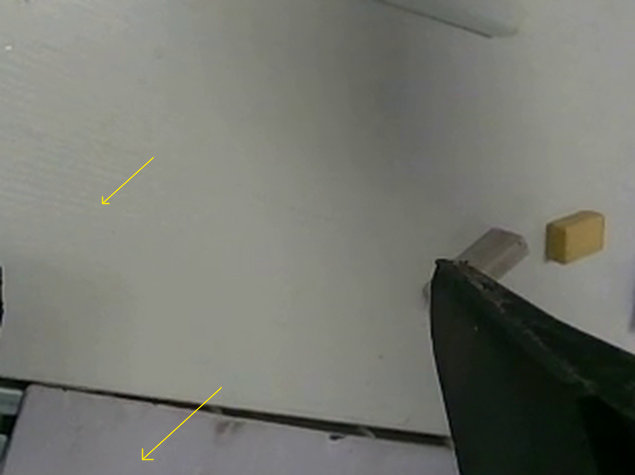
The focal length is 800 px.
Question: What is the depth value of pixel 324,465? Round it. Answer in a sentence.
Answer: From the viewpoint of this photo, pixel 324,465 is 40 cm away.

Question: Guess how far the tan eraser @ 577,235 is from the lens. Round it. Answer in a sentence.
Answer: Measured from the camera, the tan eraser @ 577,235 is 45 cm away.

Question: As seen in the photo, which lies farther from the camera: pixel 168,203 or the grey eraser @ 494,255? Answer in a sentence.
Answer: Depth comparison of pixel 168,203 and the grey eraser @ 494,255: the farther is the grey eraser @ 494,255.

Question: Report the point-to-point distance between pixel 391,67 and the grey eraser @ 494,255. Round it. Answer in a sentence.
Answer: The real-world distance between pixel 391,67 and the grey eraser @ 494,255 is approximately 11 cm.

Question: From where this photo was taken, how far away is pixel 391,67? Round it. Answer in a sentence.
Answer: Pixel 391,67 is at a depth of 35 cm.

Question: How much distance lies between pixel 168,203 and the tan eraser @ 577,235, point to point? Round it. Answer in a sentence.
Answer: The actual distance between pixel 168,203 and the tan eraser @ 577,235 is close to 24 cm.

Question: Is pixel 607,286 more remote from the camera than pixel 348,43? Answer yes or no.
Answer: yes

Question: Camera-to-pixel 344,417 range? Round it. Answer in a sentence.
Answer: Seen from the camera, pixel 344,417 lies at a depth of 40 cm.

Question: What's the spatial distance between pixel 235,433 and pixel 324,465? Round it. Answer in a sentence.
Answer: The real-world distance between pixel 235,433 and pixel 324,465 is approximately 6 cm.

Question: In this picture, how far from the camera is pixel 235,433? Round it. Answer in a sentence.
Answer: From the lens, pixel 235,433 is about 36 cm away.

